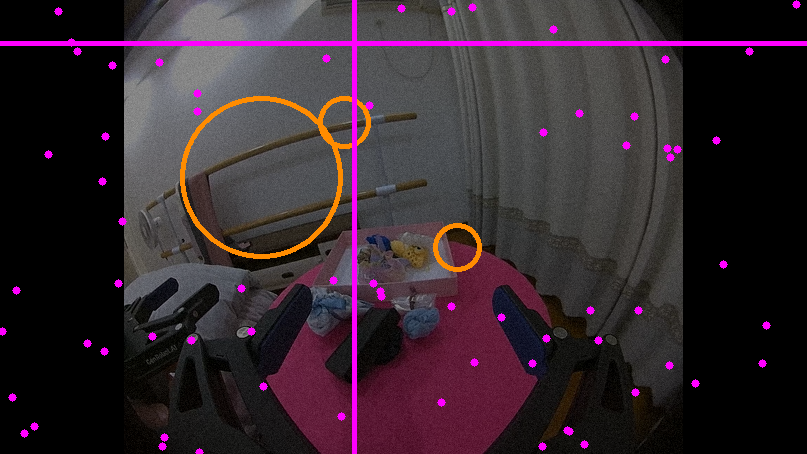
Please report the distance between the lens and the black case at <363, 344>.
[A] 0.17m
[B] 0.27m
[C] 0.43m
[B] 0.27m
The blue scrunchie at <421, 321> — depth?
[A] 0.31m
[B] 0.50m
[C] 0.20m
[A] 0.31m
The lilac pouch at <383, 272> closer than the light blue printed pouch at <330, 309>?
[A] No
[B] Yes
[A] No
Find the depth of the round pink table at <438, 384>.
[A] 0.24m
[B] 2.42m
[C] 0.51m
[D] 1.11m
[A] 0.24m
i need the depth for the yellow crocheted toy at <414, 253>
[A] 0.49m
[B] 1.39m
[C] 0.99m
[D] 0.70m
[A] 0.49m
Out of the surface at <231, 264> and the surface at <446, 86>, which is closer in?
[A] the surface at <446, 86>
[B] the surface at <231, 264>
[B] the surface at <231, 264>
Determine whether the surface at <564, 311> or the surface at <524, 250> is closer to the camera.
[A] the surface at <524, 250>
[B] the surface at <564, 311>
[B] the surface at <564, 311>
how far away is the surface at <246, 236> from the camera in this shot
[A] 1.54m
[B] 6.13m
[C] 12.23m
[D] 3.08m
[A] 1.54m
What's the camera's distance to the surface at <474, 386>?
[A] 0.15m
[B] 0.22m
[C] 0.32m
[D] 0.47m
[B] 0.22m
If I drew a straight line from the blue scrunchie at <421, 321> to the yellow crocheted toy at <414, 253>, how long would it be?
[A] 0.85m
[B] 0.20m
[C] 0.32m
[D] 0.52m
[B] 0.20m
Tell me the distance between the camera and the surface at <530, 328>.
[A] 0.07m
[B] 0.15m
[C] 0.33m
[A] 0.07m
